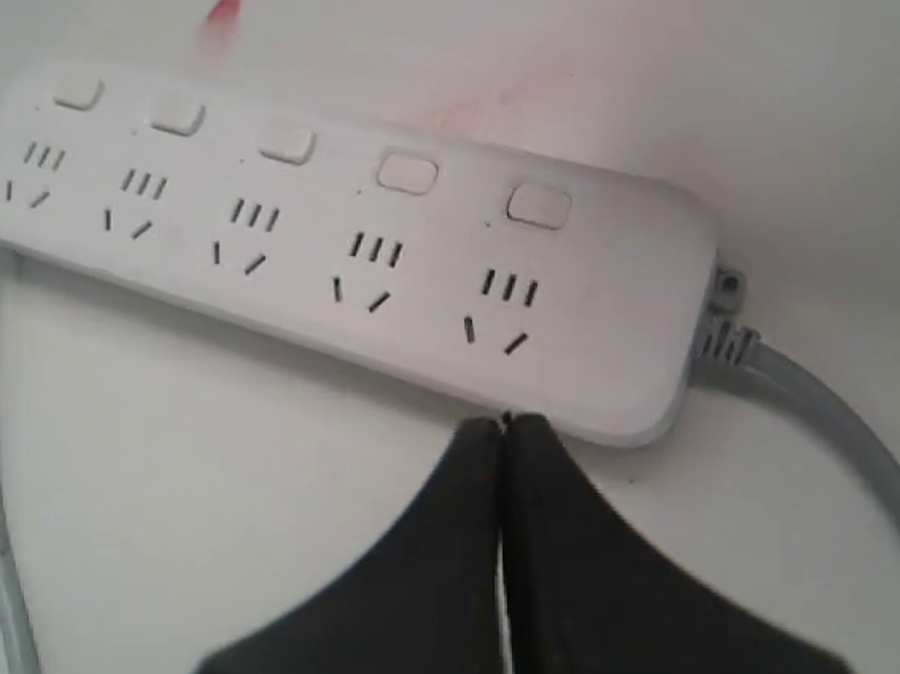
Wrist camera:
how far do the fingers have to go forward to get to the power strip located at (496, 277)
[1] 18.0 cm [2] 9.5 cm
=> 2
How far vertically does the power strip sit from the gripper's forward line, in the gripper's own frame?
=> 0.4 cm up.
